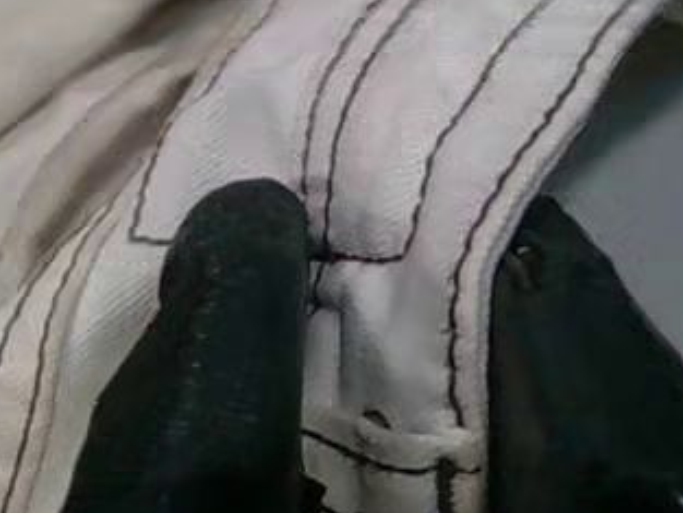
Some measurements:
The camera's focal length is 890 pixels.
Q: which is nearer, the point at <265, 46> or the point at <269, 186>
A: the point at <269, 186>
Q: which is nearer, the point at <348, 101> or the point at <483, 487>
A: the point at <483, 487>
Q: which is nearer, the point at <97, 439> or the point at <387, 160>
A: the point at <97, 439>
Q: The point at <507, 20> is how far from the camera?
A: 10.1 centimeters
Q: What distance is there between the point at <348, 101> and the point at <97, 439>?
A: 5.1 centimeters
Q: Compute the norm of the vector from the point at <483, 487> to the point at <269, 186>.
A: 3.1 centimeters
